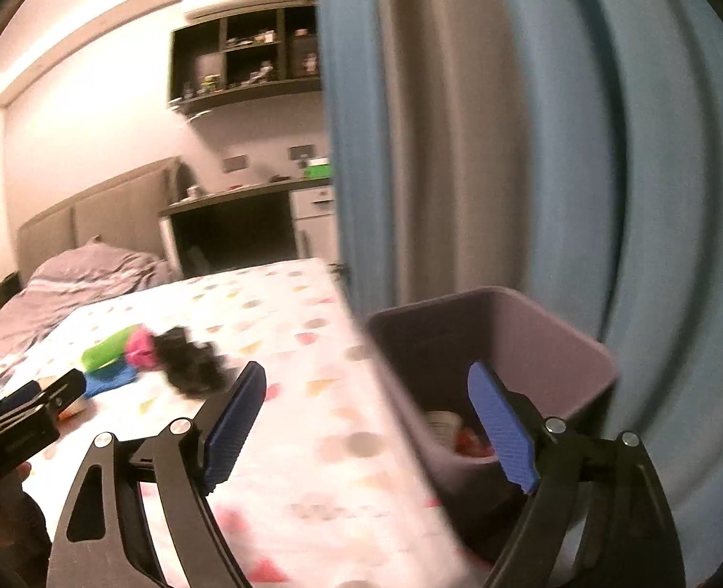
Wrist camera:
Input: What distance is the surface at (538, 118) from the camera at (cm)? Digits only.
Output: 27.3
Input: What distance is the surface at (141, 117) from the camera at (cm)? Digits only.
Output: 131.4
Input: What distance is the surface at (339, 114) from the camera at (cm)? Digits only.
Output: 98.5
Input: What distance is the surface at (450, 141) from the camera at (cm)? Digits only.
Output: 40.3
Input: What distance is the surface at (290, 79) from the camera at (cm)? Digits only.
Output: 133.8
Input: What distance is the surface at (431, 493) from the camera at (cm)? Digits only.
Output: 17.8
